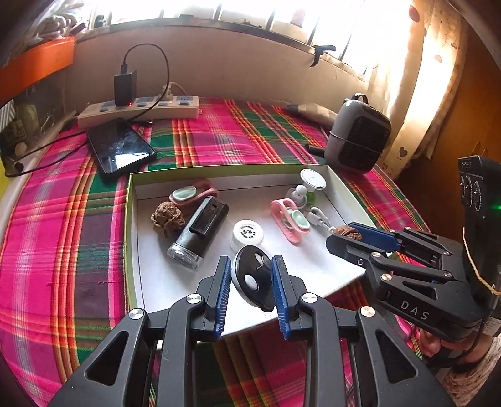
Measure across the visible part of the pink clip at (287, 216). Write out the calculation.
Physical size ≈ 4.8 cm
Edge pixels: (277, 199), (301, 238)
Size in pixels = √((301 − 277)² + (238 − 199)²) = 46 px
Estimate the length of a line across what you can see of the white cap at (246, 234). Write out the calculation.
Physical size ≈ 2.9 cm
Edge pixels: (231, 239), (262, 229)
Size in pixels = √((262 − 231)² + (239 − 229)²) = 33 px
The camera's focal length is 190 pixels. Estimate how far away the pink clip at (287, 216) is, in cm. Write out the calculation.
Depth = focal length × physical size ÷ size in pixels = 190 × 4.8 ÷ 46 = 19.8 cm
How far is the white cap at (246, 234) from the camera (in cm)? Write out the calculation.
Depth = focal length × physical size ÷ size in pixels = 190 × 2.9 ÷ 33 = 16.7 cm
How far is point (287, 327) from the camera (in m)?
0.068
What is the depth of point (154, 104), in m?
0.276
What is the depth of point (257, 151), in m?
0.294
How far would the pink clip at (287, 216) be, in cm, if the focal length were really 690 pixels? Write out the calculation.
Depth = focal length × physical size ÷ size in pixels = 690 × 4.8 ÷ 46 = 72.0 cm
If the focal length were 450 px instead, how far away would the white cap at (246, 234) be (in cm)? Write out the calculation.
Depth = focal length × physical size ÷ size in pixels = 450 × 2.9 ÷ 33 = 39.5 cm
